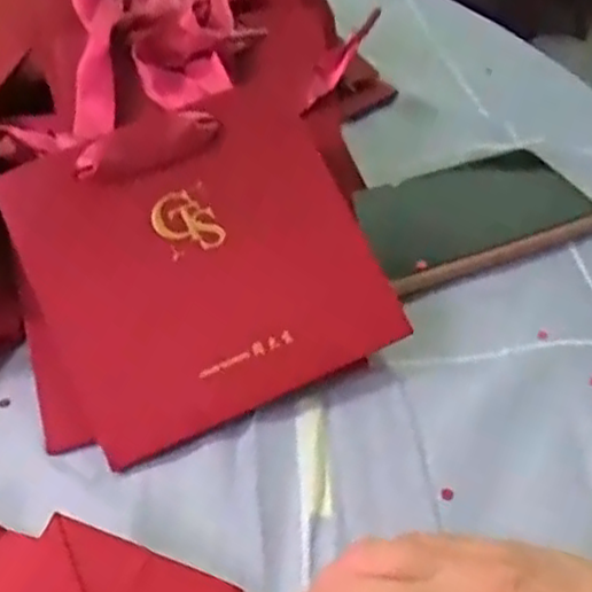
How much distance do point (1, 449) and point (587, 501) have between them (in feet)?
0.786

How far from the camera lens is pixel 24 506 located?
0.318 meters

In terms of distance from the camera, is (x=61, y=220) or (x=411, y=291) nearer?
(x=61, y=220)

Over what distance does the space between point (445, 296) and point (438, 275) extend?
1.1 cm

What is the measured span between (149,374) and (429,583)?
0.505 ft

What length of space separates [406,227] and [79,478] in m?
0.302

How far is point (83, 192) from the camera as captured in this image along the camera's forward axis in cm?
35.8

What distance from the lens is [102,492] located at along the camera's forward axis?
318mm

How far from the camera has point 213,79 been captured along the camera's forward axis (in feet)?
1.330

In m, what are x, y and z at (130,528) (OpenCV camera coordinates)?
(-0.063, 0.089, 0.308)

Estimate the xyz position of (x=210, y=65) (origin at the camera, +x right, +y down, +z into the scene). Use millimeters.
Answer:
(-42, -114, 408)

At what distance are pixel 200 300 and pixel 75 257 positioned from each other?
56 millimetres

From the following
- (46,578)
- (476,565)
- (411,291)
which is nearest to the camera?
(476,565)

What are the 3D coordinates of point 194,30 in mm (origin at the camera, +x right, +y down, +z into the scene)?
(-50, -132, 408)

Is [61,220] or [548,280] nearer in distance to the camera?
[61,220]

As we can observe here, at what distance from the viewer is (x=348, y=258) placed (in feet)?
1.182

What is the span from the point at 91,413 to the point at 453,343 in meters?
0.171

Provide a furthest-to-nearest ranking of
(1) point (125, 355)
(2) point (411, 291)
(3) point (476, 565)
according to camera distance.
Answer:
1. (2) point (411, 291)
2. (1) point (125, 355)
3. (3) point (476, 565)

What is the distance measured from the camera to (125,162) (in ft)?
1.186

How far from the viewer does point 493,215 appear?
1.655 feet

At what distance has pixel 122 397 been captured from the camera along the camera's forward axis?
0.334 metres

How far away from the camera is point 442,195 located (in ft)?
1.668

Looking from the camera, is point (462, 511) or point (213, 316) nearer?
point (462, 511)
